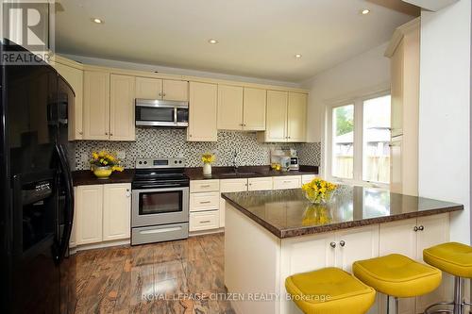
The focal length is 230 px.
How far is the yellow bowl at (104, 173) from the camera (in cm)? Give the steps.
Edge pixels: (93, 171), (112, 171)
Physical size ≈ 25.0 cm
Size in pixels = 112 - 93 = 19 px
Distance from the camera = focal length × physical size / size in pixels = 230 × 25.0 / 19 = 302.6 cm
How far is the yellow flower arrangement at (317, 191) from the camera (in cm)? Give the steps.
Edge pixels: (301, 188), (337, 188)
Physical size ≈ 24.3 cm
Size in pixels = 337 - 301 = 36 px
Distance from the camera = focal length × physical size / size in pixels = 230 × 24.3 / 36 = 155.2 cm
